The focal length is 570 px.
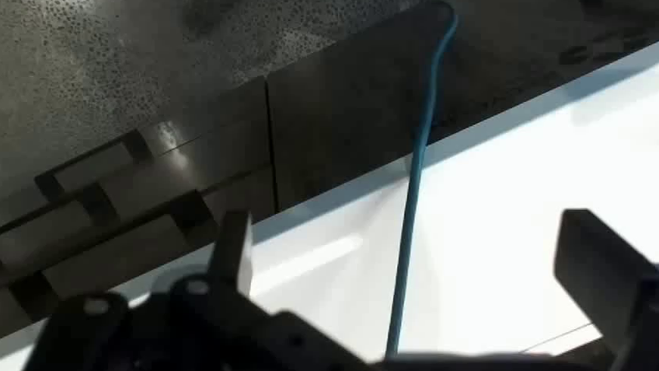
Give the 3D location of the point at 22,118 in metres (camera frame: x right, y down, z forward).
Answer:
(-0.690, -0.150, 1.242)

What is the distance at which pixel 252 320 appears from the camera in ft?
0.33

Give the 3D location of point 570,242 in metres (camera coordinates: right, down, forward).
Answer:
(0.064, 0.015, 0.156)

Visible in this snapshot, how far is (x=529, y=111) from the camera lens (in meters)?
0.45

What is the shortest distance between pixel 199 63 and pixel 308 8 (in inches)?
10.65

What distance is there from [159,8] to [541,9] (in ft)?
2.68

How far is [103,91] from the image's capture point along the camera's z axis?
1.24m

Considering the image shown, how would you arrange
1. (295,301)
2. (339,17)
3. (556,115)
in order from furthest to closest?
(339,17), (295,301), (556,115)

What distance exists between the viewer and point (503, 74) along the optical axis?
0.55m

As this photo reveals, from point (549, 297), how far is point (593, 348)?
72 mm

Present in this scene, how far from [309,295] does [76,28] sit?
97.8 centimetres

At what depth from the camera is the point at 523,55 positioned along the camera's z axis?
56.3cm

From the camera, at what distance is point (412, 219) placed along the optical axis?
16.17 inches

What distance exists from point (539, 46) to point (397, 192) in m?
0.24

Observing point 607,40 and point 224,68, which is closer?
point 607,40

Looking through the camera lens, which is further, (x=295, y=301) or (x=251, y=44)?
(x=251, y=44)

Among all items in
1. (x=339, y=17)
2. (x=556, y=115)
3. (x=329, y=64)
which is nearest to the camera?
(x=556, y=115)

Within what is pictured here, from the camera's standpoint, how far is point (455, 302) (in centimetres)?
49.1

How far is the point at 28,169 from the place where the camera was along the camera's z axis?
1.29 meters

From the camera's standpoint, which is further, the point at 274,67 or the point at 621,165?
the point at 274,67

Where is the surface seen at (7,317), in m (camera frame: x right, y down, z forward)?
(-0.299, 0.123, 0.519)

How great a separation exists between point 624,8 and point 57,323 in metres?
0.57

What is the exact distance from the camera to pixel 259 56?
1.25 m
